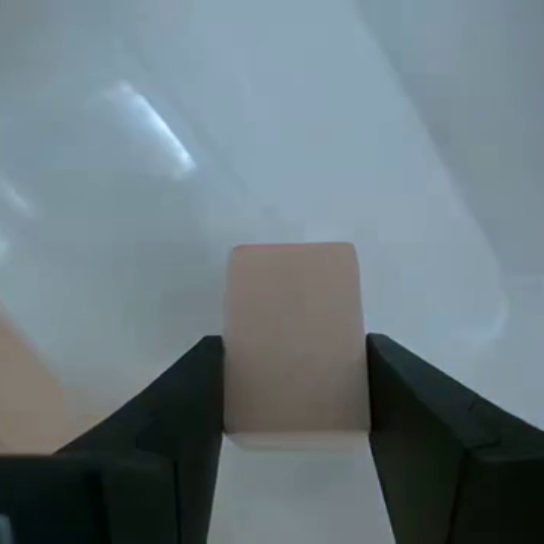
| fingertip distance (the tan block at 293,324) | 0.012 m |
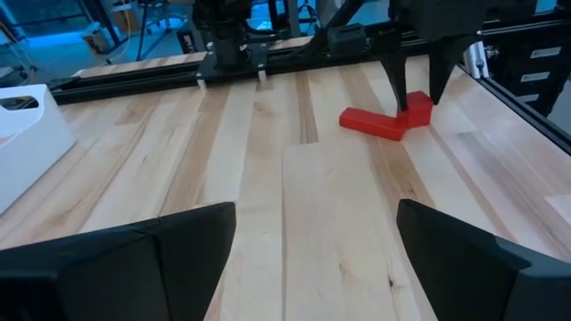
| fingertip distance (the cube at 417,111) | 0.267 m |
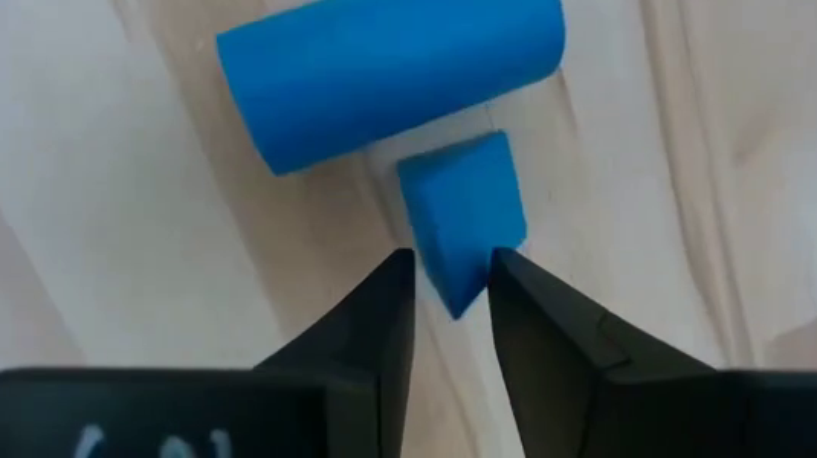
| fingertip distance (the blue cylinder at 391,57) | 0.049 m |
